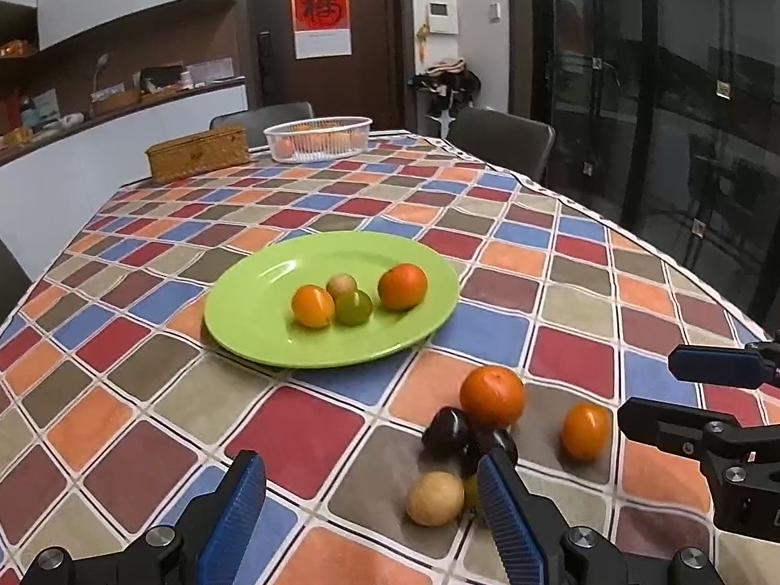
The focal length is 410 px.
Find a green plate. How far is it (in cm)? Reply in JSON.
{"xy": [258, 328], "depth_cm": 31.7}
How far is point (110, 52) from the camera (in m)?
1.35
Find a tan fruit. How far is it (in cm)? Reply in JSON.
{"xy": [434, 497], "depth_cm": 18.1}
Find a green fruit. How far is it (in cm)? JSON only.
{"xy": [354, 307], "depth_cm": 31.2}
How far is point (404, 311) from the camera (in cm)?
32.7
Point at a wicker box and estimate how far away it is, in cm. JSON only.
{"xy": [197, 153], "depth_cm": 83.4}
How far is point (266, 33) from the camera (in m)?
1.73
